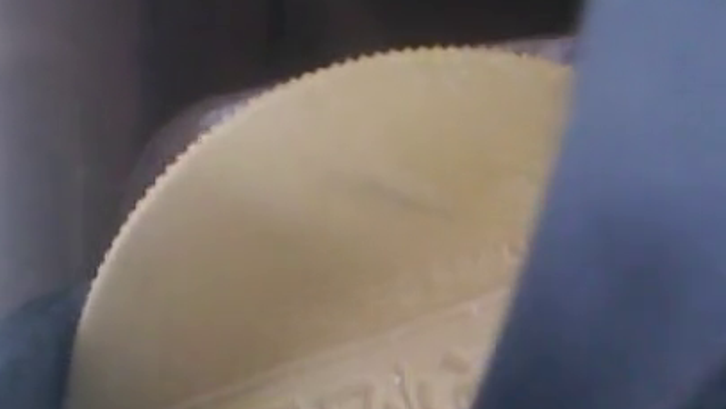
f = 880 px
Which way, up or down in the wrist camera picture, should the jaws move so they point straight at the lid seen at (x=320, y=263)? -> It has to go up to point at the lid seen at (x=320, y=263).
